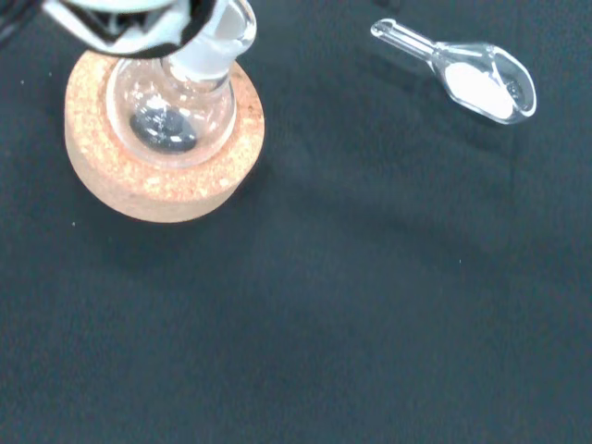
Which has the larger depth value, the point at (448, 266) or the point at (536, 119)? The point at (536, 119).
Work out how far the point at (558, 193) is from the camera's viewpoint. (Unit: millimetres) 340 mm.
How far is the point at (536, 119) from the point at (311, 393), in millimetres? 224 mm.
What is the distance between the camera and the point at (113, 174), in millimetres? 215 mm.
